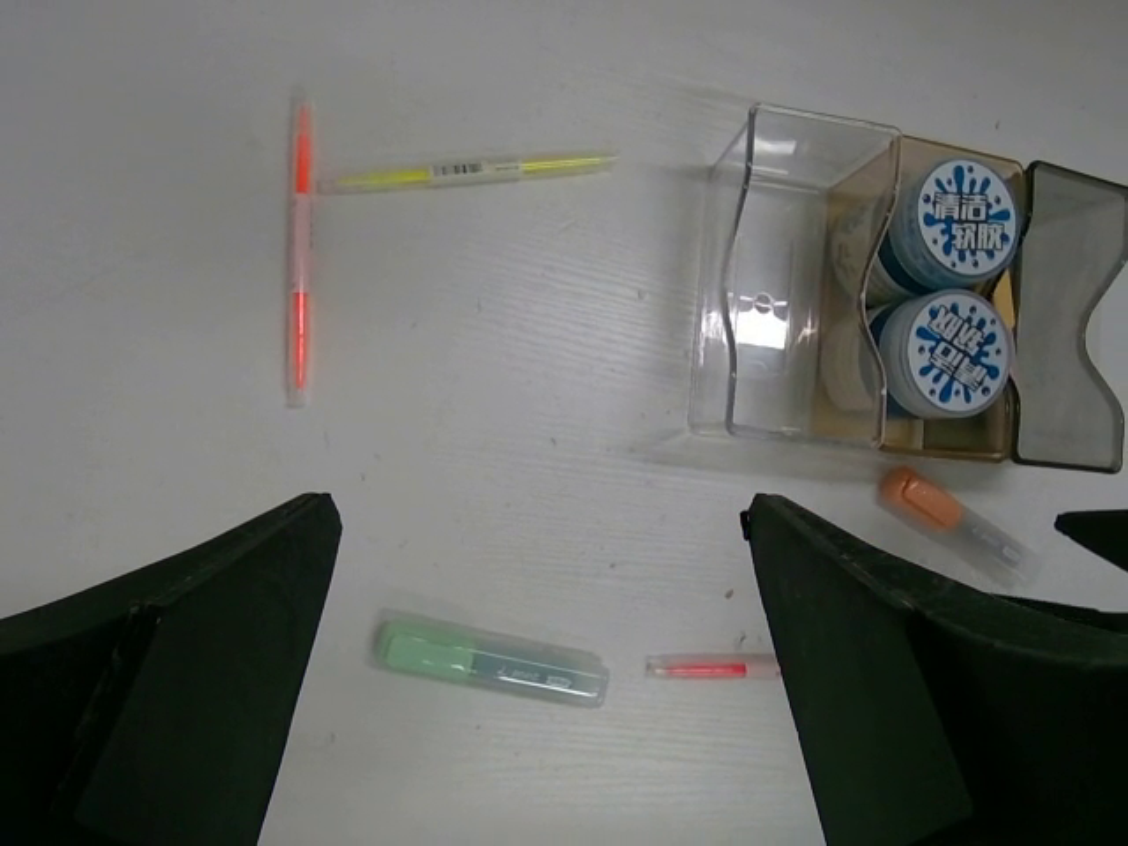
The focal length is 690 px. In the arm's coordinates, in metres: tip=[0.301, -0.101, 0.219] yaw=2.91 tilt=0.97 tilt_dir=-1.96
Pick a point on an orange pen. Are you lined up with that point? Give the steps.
Orange pen: at (304, 113)
Where the gripper would land if lowered vertically: (463, 490)
Offset right in the image ≈ -0.081 m
Offset up in the image ≈ 0.185 m
Image right, in the arm's axes = (cos(yaw), sin(yaw)) = (cos(2.91), sin(2.91)) = (-0.973, 0.230)
Image up, in the arm's axes = (-sin(yaw), cos(yaw)) = (-0.230, -0.973)
Move = offset right × image right + offset up × image up = -0.081 × (-0.973, 0.230) + 0.185 × (-0.230, -0.973) = (0.036, -0.199) m
Goal = tip + move = (0.301, -0.101) + (0.036, -0.199) = (0.337, -0.300) m
Length of the move = √(0.036² + (-0.199)²) = 0.202 m
Lined up (within 0.02 m)? 0.202 ≥ 0.02, so no
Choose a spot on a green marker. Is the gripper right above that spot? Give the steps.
Green marker: at (420, 647)
Where the gripper would land if lowered vertically: (463, 490)
Offset right in the image ≈ -0.021 m
Offset up in the image ≈ -0.077 m
Image right, in the arm's axes = (cos(yaw), sin(yaw)) = (cos(2.91), sin(2.91)) = (-0.973, 0.230)
Image up, in the arm's axes = (-sin(yaw), cos(yaw)) = (-0.230, -0.973)
Move = offset right × image right + offset up × image up = -0.021 × (-0.973, 0.230) + (-0.077) × (-0.230, -0.973) = (0.038, 0.070) m
Goal = tip + move = (0.301, -0.101) + (0.038, 0.070) = (0.339, -0.031) m
Length of the move = √(0.038² + 0.070²) = 0.080 m
Lined up (within 0.02 m)? 0.080 ≥ 0.02, so no
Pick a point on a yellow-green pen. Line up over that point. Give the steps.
Yellow-green pen: at (487, 168)
Where the gripper would land if lowered vertically: (463, 490)
Offset right in the image ≈ 0.010 m
Offset up in the image ≈ 0.167 m
Image right, in the arm's axes = (cos(yaw), sin(yaw)) = (cos(2.91), sin(2.91)) = (-0.973, 0.230)
Image up, in the arm's axes = (-sin(yaw), cos(yaw)) = (-0.230, -0.973)
Move = offset right × image right + offset up × image up = 0.010 × (-0.973, 0.230) + 0.167 × (-0.230, -0.973) = (-0.048, -0.160) m
Goal = tip + move = (0.301, -0.101) + (-0.048, -0.160) = (0.253, -0.261) m
Length of the move = √((-0.048)² + (-0.160)²) = 0.167 m
Already lined up (within 0.02 m)? 0.167 ≥ 0.02, so no
